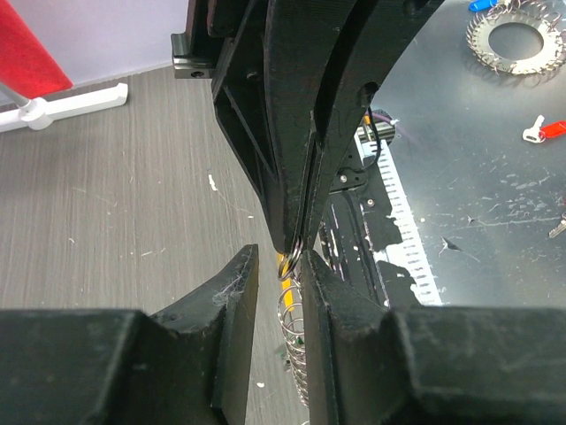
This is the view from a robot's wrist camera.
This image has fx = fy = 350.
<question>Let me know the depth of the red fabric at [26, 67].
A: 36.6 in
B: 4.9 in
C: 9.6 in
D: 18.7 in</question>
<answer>D</answer>
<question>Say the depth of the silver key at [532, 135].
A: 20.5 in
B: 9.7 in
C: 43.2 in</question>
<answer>A</answer>
